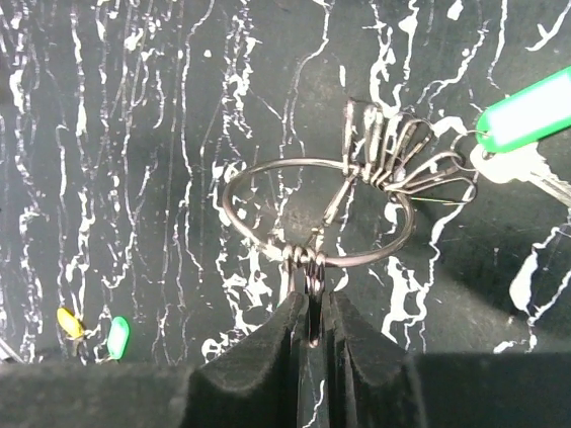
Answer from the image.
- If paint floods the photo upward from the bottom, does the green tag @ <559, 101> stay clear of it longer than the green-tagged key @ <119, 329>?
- yes
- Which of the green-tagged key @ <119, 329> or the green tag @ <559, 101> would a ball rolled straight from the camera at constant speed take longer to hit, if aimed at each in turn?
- the green-tagged key
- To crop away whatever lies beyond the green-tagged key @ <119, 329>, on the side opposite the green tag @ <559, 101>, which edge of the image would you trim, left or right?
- left
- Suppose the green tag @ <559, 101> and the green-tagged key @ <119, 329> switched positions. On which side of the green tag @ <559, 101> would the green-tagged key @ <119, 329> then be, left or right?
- right
